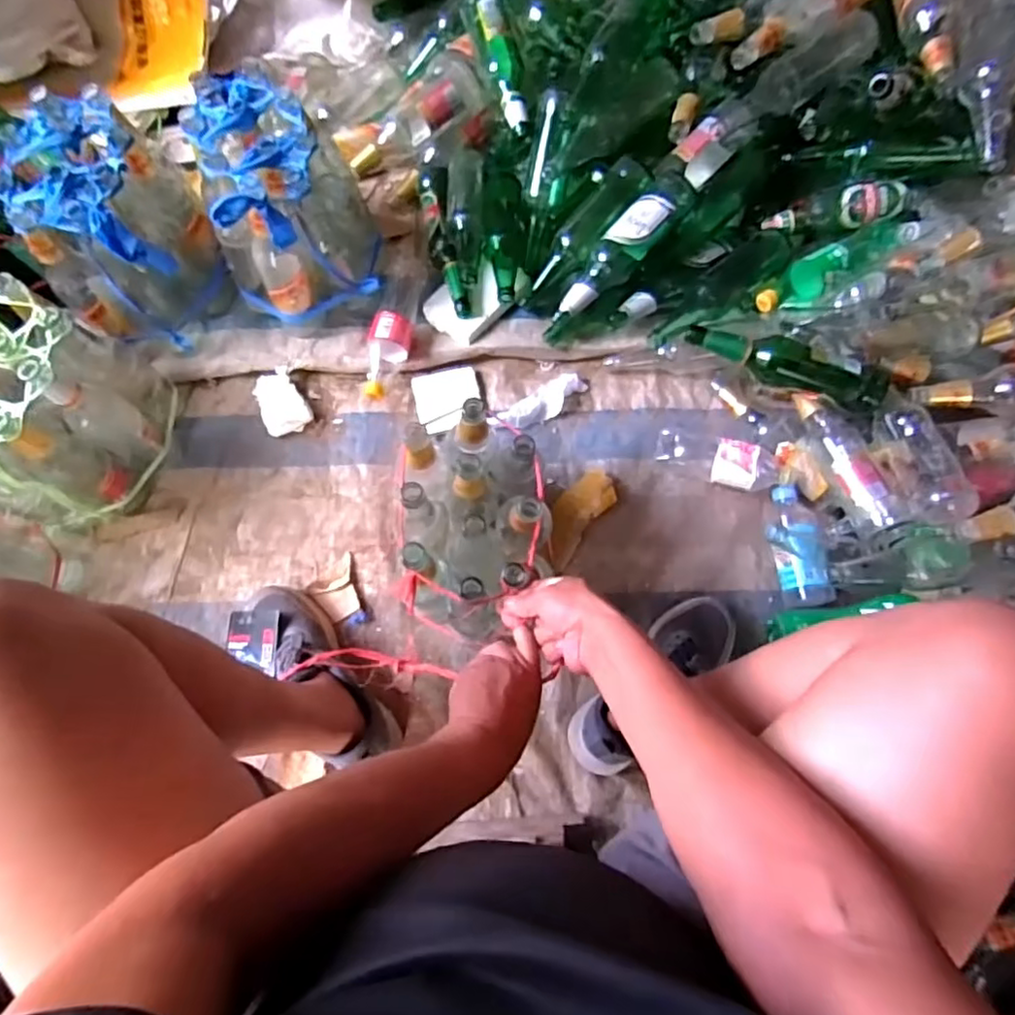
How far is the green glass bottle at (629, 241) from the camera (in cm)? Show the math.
Edges: (687, 178), (545, 338)
Actual span: about 31.5 cm
Span in pixels = sqrt((687 - 545)^2 + (338 - 178)^2) = 214 px
Focal length: about 640 px
Depth = focal length * actual span / span in pixels = 640 * 31.5 / 214 = 94.2 cm
